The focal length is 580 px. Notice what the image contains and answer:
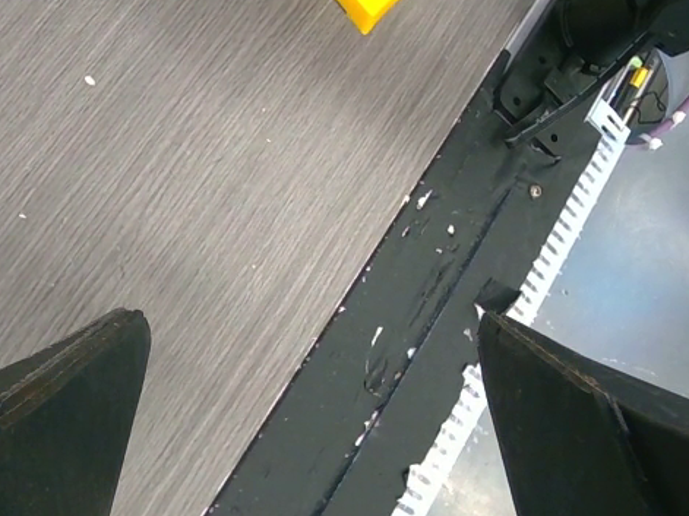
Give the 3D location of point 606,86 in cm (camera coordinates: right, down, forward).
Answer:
(20.4, -13.4, 45.2)

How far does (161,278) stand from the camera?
0.315 metres

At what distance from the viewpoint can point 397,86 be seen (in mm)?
376

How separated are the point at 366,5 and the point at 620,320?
300mm

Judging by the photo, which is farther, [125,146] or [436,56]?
[436,56]

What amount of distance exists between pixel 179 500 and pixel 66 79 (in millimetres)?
237

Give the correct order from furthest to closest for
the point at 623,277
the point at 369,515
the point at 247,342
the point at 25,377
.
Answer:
the point at 623,277 > the point at 369,515 > the point at 247,342 > the point at 25,377

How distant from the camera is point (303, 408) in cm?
34.6

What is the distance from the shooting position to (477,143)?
0.400m

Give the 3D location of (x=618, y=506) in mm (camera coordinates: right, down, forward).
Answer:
(39, 35, 83)

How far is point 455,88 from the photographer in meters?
0.394

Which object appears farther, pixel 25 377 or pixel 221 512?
pixel 221 512

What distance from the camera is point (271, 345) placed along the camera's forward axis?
33.9 centimetres

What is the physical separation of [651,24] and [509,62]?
9.6cm

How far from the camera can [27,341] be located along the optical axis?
288 mm

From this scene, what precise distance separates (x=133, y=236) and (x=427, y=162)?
193mm

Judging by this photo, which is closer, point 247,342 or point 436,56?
point 247,342

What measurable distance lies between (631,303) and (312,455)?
0.907 feet

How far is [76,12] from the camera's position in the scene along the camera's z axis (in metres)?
0.299

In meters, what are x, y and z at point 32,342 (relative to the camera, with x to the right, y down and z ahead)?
(-0.160, 0.044, 0.288)

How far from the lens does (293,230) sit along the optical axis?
346 mm

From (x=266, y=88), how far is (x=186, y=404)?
18.9 centimetres

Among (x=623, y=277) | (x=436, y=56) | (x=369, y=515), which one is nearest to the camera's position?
(x=369, y=515)
